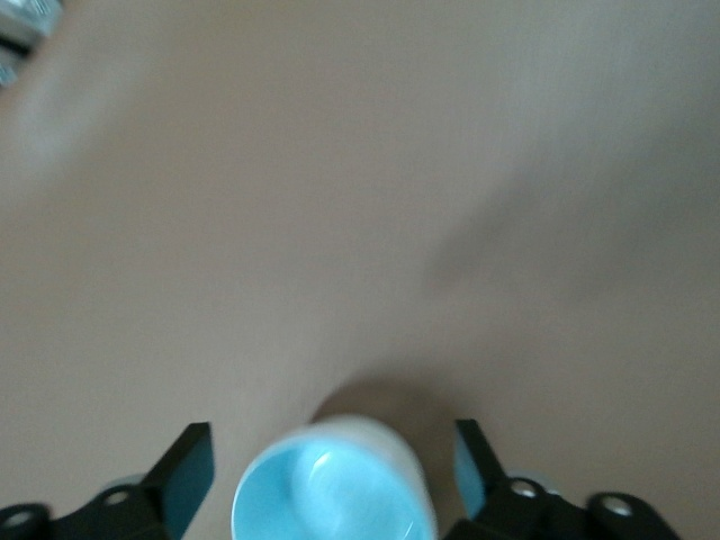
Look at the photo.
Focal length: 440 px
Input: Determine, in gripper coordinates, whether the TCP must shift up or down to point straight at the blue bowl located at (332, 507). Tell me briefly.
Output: You'd move down.
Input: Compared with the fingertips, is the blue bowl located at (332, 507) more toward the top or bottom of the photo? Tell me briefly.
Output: The blue bowl located at (332, 507) is nearer the bottom of the photo than the fingertips.
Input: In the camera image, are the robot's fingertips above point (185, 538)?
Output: Yes.
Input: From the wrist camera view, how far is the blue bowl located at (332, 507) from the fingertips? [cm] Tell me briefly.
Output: I'd put it at 13.3cm.
